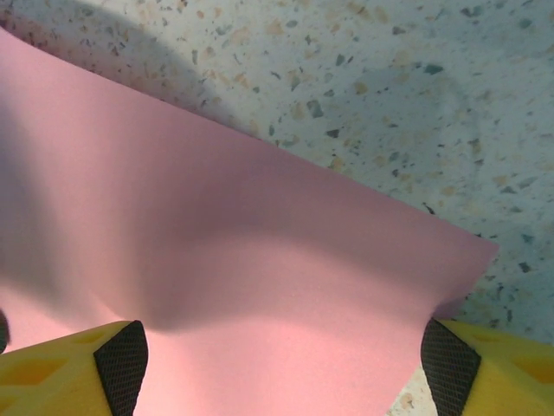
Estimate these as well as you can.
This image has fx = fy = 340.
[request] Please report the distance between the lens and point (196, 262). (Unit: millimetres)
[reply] 102
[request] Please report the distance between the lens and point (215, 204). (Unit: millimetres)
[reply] 96
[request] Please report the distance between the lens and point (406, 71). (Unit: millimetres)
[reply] 78
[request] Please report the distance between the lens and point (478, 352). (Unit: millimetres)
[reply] 70
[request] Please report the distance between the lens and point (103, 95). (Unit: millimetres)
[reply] 97
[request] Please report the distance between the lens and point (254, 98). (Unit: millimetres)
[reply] 89
